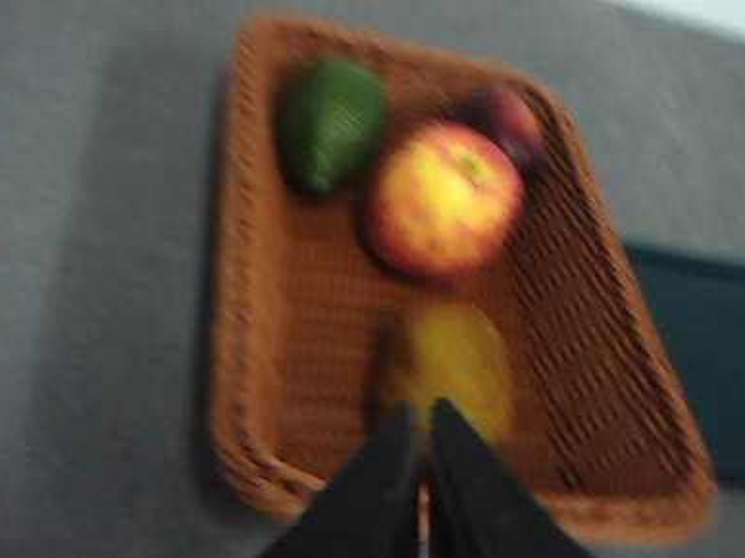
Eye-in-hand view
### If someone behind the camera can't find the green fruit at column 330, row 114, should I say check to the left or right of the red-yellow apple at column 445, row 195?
left

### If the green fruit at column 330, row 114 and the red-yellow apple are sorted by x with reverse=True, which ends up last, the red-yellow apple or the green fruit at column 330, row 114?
the green fruit

